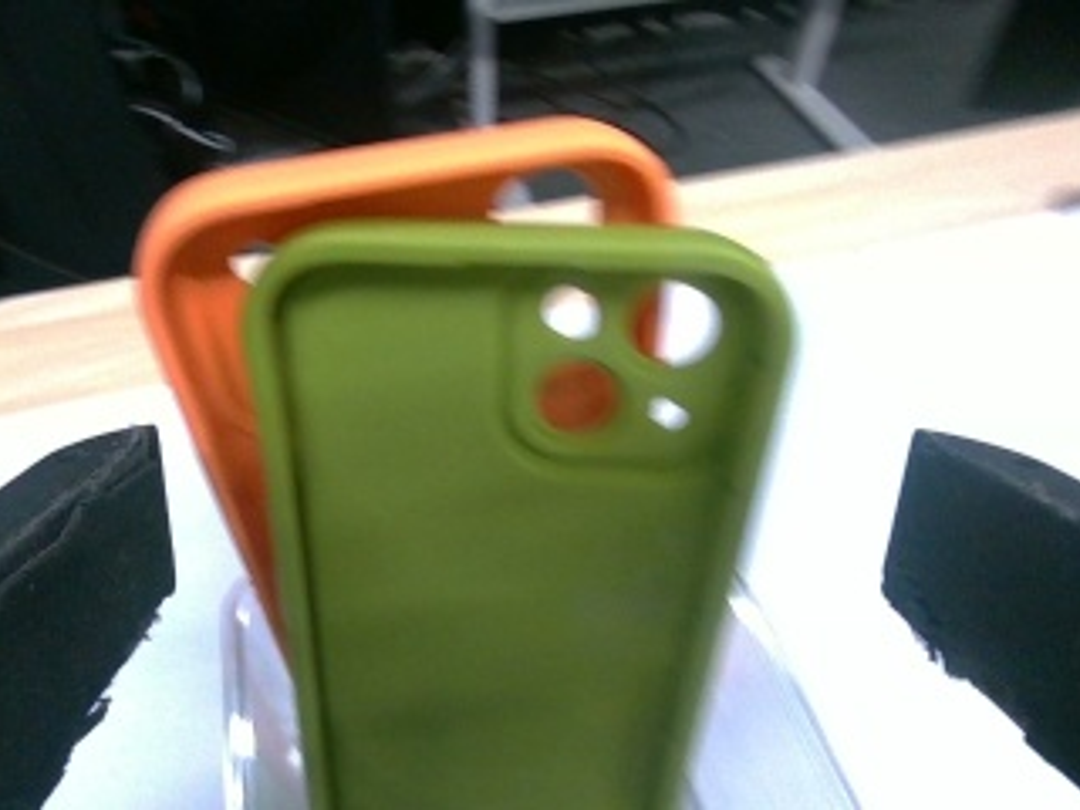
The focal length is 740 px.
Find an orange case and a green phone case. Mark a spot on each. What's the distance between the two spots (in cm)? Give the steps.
Orange case: pixel (433, 177), depth ~ 9.2 cm
Green phone case: pixel (514, 464), depth ~ 11.0 cm
Difference in the image plane ~ 3.9 cm
Depth difference = 11.0 - 9.2 = 1.8 cm
Straight-line distance = sqrt(difference in the image plane**2 + depth difference**2) = sqrt(3.9**2 + 1.8**2) = 4.3 cm
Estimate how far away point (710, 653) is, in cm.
12.2
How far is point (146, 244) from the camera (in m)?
0.094
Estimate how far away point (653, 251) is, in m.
0.091
